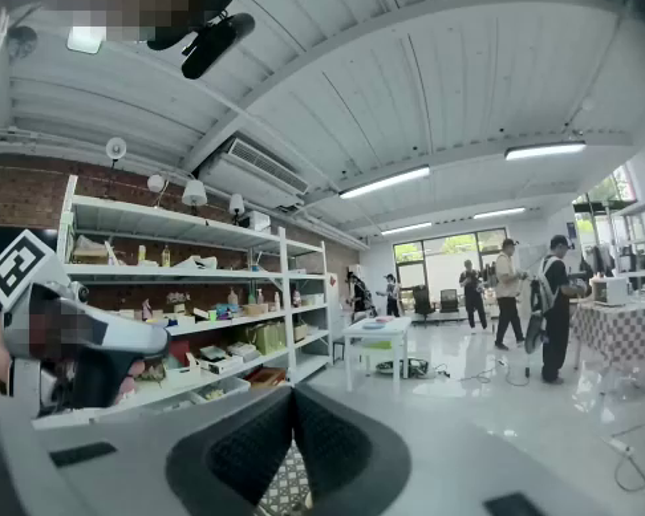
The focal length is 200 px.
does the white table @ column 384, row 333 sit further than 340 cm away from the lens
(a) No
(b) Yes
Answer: (a)
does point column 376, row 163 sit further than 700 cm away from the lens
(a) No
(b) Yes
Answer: (a)
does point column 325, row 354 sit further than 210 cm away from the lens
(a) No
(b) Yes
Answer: (b)
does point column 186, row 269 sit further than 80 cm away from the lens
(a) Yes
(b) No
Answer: (a)
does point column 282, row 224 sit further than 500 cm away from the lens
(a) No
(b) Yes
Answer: (a)
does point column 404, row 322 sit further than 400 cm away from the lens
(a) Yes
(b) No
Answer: (b)
